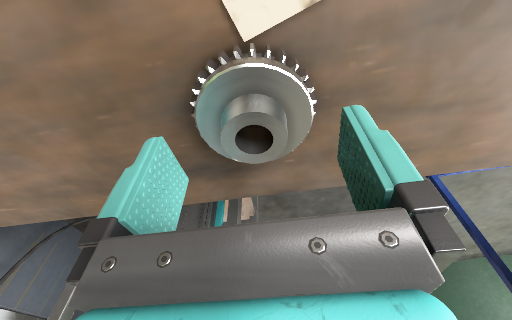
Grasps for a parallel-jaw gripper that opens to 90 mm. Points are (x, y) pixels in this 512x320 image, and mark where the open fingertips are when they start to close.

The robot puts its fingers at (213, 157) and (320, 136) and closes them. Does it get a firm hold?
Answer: No

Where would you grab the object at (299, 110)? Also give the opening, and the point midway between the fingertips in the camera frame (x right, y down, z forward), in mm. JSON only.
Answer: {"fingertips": [[190, 110], [317, 110]], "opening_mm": 90, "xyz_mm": [-1, -35, 160]}

